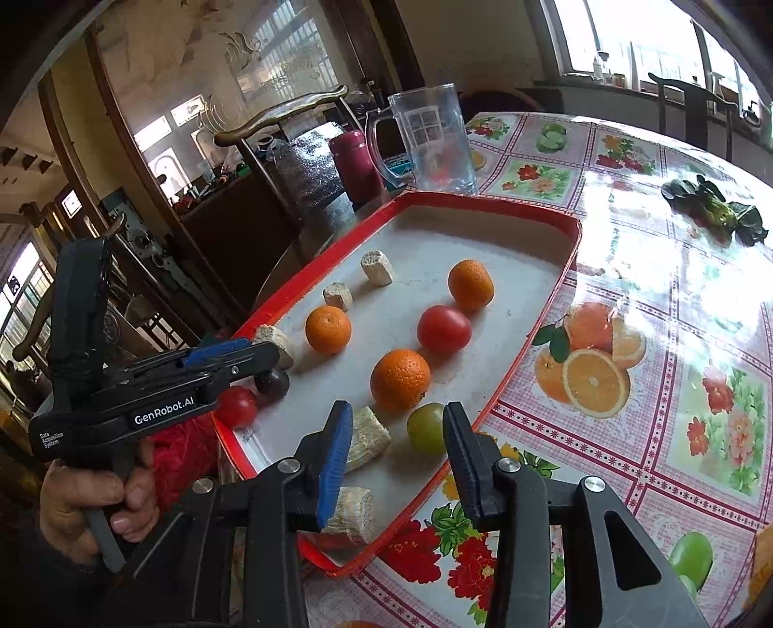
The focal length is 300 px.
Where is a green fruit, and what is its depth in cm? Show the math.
Position in the image: (425, 427)
Edges: (424, 404), (427, 456)
Apparent span = √((427 - 424)² + (456 - 404)²) = 52 px
Actual span ≈ 2.7 cm
Depth = focal length · actual span / apparent span = 300 · 2.7 / 52 = 15.6 cm
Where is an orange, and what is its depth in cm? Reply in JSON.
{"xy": [400, 379], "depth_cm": 15.6}
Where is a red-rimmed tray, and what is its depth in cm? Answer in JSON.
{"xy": [503, 326], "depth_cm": 19.6}
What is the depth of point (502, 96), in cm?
118.9
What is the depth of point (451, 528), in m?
0.124
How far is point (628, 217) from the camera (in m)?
0.232
